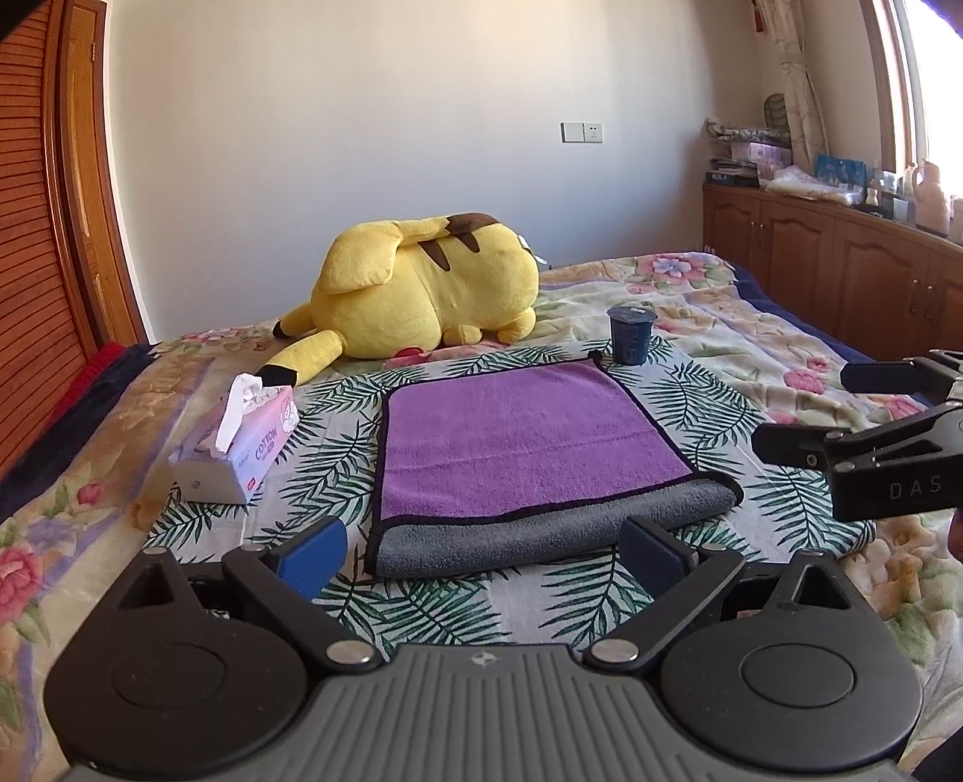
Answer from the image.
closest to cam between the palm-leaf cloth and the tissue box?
tissue box

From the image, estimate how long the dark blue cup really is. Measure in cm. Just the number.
7.9

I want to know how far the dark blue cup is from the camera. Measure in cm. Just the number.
56.3

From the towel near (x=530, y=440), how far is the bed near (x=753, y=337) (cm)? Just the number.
52.7

